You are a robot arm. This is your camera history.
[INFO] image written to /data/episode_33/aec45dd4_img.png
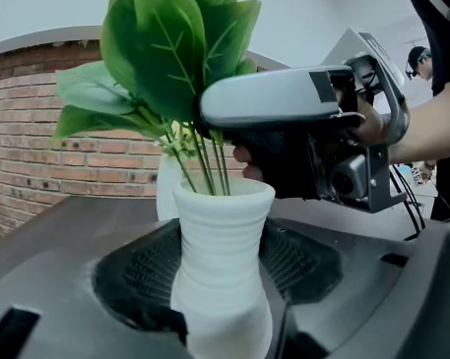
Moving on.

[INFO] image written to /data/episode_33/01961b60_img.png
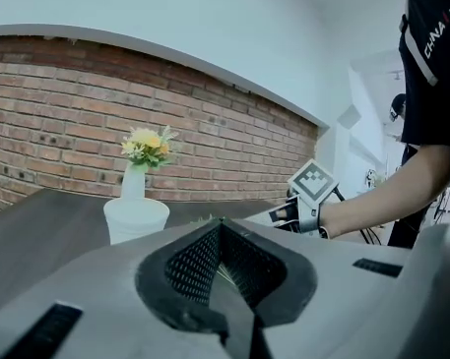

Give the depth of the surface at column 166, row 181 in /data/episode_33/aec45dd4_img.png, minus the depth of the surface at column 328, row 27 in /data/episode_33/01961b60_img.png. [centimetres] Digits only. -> -61.2
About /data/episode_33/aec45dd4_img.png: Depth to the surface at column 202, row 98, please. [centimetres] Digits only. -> 7.0
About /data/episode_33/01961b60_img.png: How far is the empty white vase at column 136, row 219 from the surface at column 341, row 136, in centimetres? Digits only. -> 168.5
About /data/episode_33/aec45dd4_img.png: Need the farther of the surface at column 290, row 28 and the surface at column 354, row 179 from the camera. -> surface at column 290, row 28
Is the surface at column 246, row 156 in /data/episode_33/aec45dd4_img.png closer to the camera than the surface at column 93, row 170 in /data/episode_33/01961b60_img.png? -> Yes.
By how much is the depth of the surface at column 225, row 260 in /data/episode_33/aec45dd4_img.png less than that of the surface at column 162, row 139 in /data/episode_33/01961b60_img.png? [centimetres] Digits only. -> 31.2
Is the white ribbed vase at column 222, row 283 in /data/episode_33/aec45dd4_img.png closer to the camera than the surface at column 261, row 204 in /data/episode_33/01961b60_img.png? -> Yes.
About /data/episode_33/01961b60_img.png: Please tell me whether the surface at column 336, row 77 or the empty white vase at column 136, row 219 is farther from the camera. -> surface at column 336, row 77
